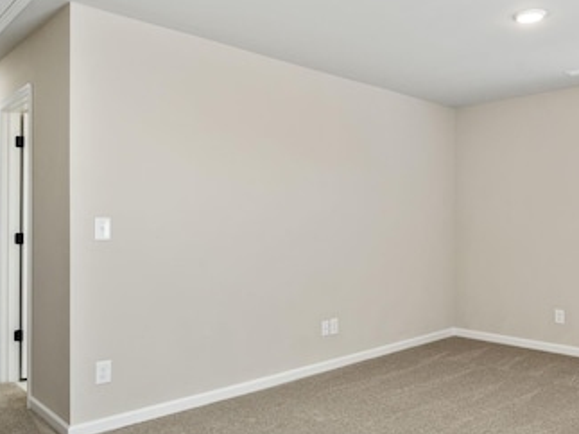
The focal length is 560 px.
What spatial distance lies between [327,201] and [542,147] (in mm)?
2109

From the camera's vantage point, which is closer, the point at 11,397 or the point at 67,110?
the point at 67,110

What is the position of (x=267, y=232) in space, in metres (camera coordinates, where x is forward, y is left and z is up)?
(4.20, 0.14, -0.11)

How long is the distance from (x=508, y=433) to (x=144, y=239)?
8.09 ft

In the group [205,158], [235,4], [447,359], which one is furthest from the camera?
[447,359]

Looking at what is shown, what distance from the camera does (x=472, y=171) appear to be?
554cm

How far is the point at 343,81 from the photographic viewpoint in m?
4.73

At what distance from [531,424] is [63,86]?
3384 millimetres

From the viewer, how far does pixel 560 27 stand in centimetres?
330

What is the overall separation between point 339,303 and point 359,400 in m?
1.05

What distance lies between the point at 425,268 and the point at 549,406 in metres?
2.11

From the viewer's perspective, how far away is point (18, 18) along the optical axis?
3.59 meters

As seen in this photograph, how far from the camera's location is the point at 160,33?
12.1 feet

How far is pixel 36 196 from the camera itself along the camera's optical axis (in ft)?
12.6

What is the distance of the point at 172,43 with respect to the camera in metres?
3.73

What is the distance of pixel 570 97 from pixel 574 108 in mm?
106

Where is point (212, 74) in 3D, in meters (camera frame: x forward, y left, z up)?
(3.90, 0.50, 0.96)

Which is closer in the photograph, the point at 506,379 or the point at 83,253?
the point at 83,253

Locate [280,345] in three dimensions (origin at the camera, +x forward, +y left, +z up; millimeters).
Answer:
(4253, 46, -962)

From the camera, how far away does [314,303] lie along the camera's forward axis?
4.49 meters

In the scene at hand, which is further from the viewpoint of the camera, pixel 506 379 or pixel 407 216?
pixel 407 216

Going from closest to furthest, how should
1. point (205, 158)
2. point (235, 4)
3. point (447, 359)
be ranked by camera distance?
point (235, 4) < point (205, 158) < point (447, 359)

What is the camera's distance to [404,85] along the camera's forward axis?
16.0 ft
